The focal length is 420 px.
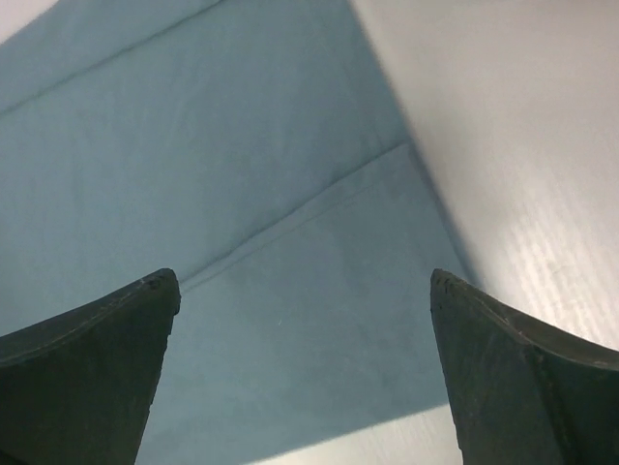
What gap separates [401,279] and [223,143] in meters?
0.133

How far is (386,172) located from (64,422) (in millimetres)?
180

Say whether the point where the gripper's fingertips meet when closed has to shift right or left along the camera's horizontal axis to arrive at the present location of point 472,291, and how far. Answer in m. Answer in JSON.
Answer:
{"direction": "right", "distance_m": 0.050}

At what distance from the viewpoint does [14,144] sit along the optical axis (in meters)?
0.314

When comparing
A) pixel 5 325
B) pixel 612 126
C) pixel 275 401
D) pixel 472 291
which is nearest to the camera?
pixel 472 291

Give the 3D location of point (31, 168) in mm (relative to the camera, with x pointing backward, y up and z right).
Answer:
(-311, 48, -208)

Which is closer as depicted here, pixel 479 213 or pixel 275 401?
pixel 479 213

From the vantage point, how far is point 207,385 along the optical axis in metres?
0.276

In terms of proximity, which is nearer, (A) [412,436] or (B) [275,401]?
(A) [412,436]

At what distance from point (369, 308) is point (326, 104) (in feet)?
0.382

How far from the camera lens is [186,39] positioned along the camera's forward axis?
0.839 feet

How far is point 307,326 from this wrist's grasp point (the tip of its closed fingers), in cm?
10.5

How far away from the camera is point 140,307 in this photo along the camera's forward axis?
0.121 meters

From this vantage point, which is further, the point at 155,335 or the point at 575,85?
the point at 575,85

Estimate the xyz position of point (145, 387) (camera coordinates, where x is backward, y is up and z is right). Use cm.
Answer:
(-12.5, -4.6, -4.9)

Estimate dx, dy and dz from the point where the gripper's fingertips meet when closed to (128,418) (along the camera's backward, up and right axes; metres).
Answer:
(0.036, -0.034, -0.046)

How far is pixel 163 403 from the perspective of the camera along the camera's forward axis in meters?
0.290

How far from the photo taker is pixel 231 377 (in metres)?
0.269

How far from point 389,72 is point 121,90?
0.178m

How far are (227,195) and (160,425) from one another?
0.173 metres

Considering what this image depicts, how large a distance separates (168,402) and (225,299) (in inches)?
3.58

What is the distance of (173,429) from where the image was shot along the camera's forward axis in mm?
290

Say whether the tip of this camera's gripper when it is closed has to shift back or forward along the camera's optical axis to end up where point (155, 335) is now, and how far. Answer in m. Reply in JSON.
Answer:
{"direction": "back", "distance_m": 0.019}

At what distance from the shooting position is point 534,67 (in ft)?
0.636

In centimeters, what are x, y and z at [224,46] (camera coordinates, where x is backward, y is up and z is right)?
(-24.7, 11.1, -5.0)

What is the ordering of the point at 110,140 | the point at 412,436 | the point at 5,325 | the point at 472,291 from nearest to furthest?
the point at 472,291 → the point at 412,436 → the point at 110,140 → the point at 5,325

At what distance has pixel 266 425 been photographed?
264 millimetres
